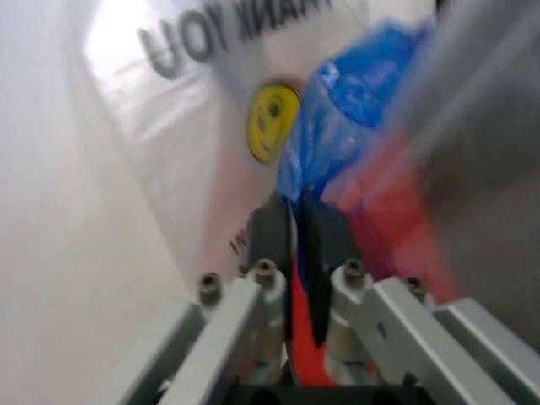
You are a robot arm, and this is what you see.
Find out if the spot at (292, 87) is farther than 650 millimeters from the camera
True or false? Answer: false
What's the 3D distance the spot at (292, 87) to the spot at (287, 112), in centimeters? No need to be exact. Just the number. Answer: 2
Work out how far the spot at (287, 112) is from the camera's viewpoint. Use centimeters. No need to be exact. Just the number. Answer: 33
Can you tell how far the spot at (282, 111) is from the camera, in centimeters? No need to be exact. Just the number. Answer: 33
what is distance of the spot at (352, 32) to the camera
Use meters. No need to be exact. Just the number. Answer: 0.35
